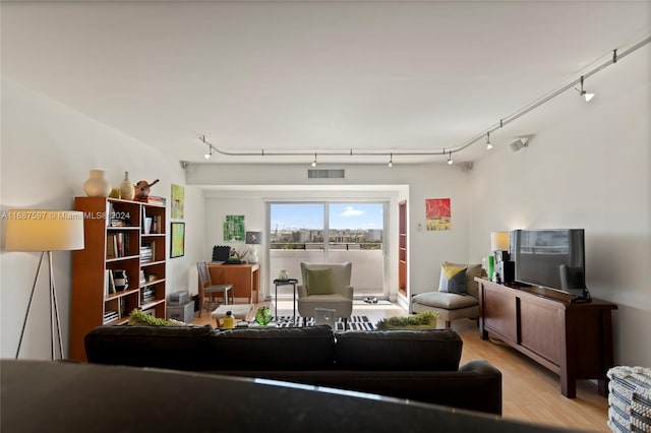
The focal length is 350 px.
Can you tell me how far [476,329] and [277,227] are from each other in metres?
4.06

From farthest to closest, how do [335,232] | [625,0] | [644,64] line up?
1. [335,232]
2. [644,64]
3. [625,0]

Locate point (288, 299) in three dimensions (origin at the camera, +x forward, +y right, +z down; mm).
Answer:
(7023, -748, 1670)

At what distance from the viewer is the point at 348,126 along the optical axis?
390 centimetres

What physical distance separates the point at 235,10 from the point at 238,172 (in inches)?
168

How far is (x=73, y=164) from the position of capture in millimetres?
3426

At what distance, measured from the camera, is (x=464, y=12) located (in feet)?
6.15

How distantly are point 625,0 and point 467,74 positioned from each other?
3.14ft

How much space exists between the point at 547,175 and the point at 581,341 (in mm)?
1825

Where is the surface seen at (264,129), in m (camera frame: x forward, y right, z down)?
(4.01, -0.70, -1.00)

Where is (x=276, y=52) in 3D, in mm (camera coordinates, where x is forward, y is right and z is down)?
(2293, -325, -1081)

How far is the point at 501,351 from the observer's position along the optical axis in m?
4.14

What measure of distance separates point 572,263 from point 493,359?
1440 millimetres

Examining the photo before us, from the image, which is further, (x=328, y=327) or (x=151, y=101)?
(x=151, y=101)

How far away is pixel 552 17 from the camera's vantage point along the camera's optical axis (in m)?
1.91

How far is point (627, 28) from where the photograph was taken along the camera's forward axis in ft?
6.62

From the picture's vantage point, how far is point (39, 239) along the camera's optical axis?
2666 millimetres

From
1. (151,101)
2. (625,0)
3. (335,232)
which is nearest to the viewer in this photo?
(625,0)

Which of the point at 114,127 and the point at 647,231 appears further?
the point at 114,127

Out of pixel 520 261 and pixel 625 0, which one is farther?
pixel 520 261

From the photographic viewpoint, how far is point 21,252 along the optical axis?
282 centimetres

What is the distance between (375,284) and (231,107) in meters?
4.96

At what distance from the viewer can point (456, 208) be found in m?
6.04
